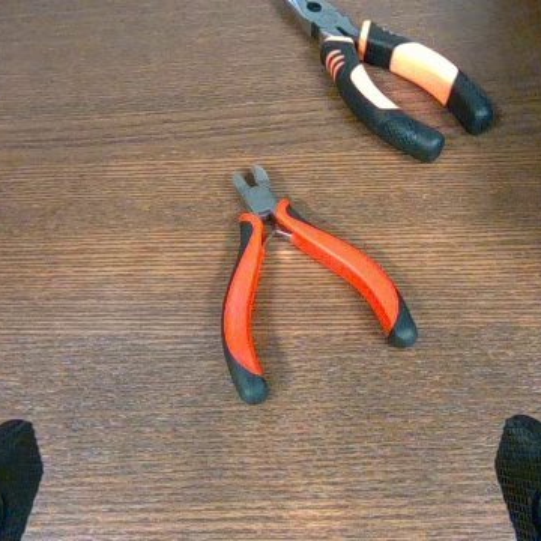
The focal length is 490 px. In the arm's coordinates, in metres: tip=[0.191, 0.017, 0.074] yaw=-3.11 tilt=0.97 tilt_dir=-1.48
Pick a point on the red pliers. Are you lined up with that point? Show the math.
Red pliers: pixel (335, 254)
Where the gripper would land if lowered vertically: (287, 488)
Error right in the image: about 0.021 m
Error up in the image: about 0.087 m
Image right, in the arm's axes = (cos(yaw), sin(yaw)) = (cos(-3.11), sin(-3.11)) = (-1.000, -0.032)
Image up, in the arm's axes = (-sin(yaw), cos(yaw)) = (0.032, -1.000)
Move = error right * image right + error up * image up = 0.021 * (-1.000, -0.032) + 0.087 * (0.032, -1.000) = (-0.018, -0.088) m
New position = tip + move = (0.191, 0.017) + (-0.018, -0.088) = (0.173, -0.071) m
Length of the move = sqrt((-0.018)^2 + (-0.088)^2) = 0.090 m
Lined up (within 0.02 m)? 0.090 >= 0.02, so no
